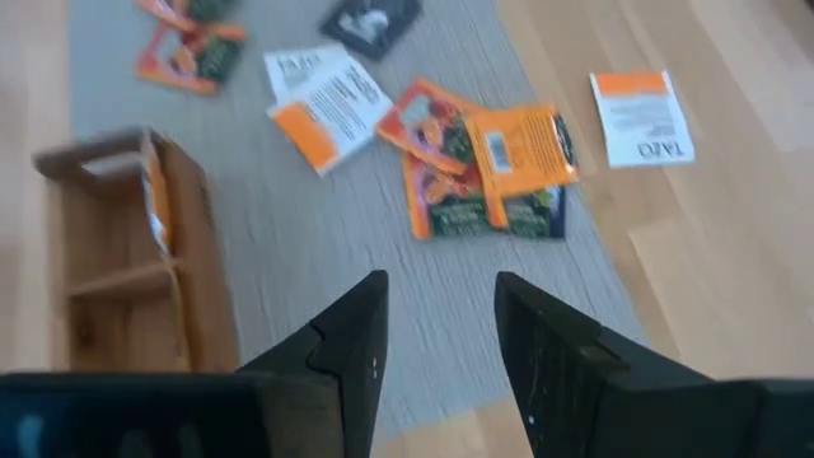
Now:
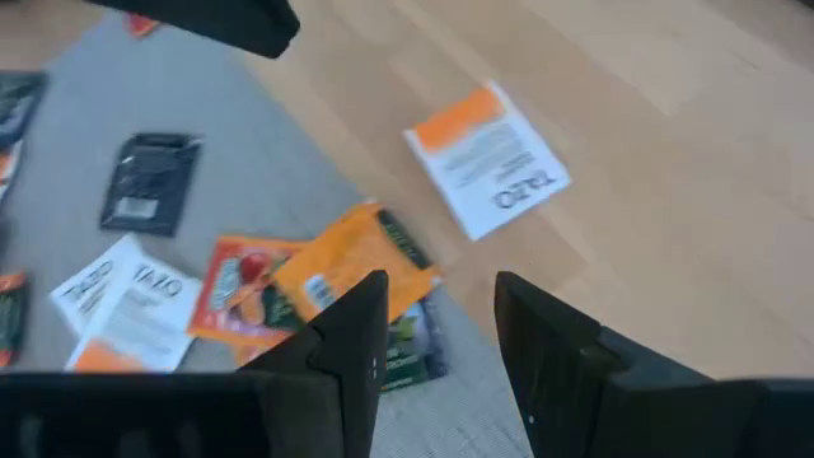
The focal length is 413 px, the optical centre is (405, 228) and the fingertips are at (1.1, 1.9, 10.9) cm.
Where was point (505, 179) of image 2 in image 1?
[651, 136]
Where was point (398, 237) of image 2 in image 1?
[562, 137]
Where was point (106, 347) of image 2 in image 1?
[305, 111]
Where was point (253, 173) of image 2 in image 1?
[459, 48]
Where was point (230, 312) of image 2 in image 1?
[415, 130]
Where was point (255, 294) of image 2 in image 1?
[438, 126]
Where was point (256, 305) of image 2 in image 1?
[438, 134]
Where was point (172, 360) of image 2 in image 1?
[353, 145]
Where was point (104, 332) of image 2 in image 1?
[307, 100]
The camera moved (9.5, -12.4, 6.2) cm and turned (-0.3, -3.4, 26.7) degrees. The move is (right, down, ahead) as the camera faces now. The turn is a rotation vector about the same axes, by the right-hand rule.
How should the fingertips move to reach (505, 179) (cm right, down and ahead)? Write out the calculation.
Same point in image 1: (651, 136)
Lens distortion: small
Corrected for the turn = (651, 136) rotated by (0.3, 3.4, -26.7) degrees = (613, 21)
Parallax in y = 21 − 179 = -158 px
Pixels from centre = 21 − 228 = -207 px
Depth = (focal length × move down − pixels from centre × move ahead) / parallax = (413 × (-12.4) − (-207) × 6.2) / (-158) = (-5121.2 − (-1283.4)) / (-158) = -3837.8 / (-158) = 24.3 cm
Right of the camera = (x − centre x) × depth / focal length = (505 − 405) × 24.3 / 413 = 5.9 cm
Down from the camera = (y − centre y) × depth / focal length = (179 − 228) × 24.3 / 413 = -2.9 cm
Offset = (right, down, depth) − fingertips = (5.9, -2.9, 24.3) − (1.1, 1.9, 10.9) = (4.8, -4.8, 13.4) cm
Between the fingers? no
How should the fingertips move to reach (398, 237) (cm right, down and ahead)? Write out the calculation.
Same point in image 1: (562, 137)
Lens distortion: small
Corrected for the turn = (562, 137) rotated by (0.3, 3.4, -26.7) degrees = (530, 65)
Parallax in y = 65 − 237 = -172 px
Pixels from centre = 65 − 228 = -163 px
Depth = (focal length × move down − pixels from centre × move ahead) / parallax = (413 × (-12.4) − (-163) × 6.2) / (-172) = (-5121.2 − (-1010.6)) / (-172) = -4110.6 / (-172) = 23.9 cm
Right of the camera = (x − centre x) × depth / focal length = (398 − 405) × 23.9 / 413 = -0.4 cm
Down from the camera = (y − centre y) × depth / focal length = (237 − 228) × 23.9 / 413 = 0.5 cm
Offset = (right, down, depth) − fingertips = (-0.4, 0.5, 23.9) − (1.1, 1.9, 10.9) = (-1.5, -1.4, 13.0) cm
Between the fingers? no
